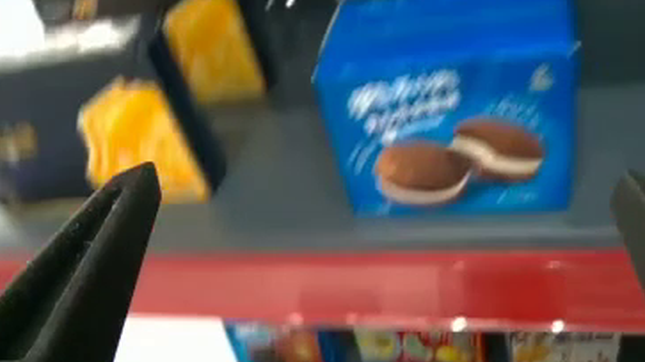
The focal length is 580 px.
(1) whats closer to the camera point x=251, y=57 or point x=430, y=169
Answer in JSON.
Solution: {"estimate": "point x=430, y=169"}
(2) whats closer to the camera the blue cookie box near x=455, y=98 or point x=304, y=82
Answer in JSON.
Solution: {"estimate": "blue cookie box near x=455, y=98"}
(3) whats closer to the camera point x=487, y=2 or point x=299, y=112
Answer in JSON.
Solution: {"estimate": "point x=487, y=2"}
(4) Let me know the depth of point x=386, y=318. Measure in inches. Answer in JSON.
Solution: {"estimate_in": 12.4}
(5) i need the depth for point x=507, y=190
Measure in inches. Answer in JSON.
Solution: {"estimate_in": 11.3}
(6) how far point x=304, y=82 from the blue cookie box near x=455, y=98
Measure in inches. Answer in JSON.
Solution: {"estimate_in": 8.2}
